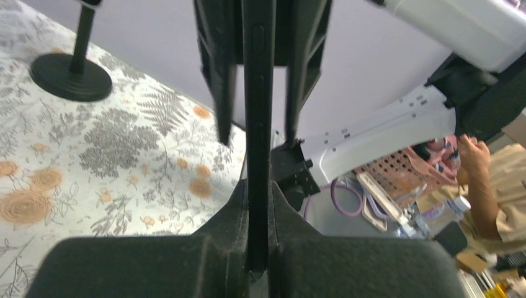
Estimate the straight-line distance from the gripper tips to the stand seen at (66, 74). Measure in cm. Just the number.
45

